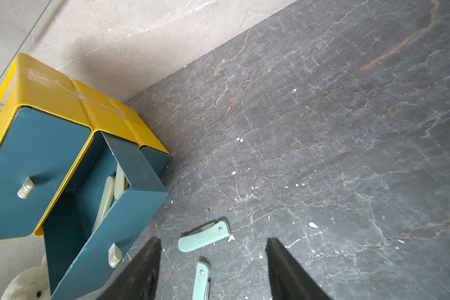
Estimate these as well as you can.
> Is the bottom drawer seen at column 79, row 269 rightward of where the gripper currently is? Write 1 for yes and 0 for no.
0
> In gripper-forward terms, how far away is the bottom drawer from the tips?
The bottom drawer is 5.8 cm ahead.
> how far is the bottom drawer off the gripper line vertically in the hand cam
The bottom drawer is 12.5 cm down.
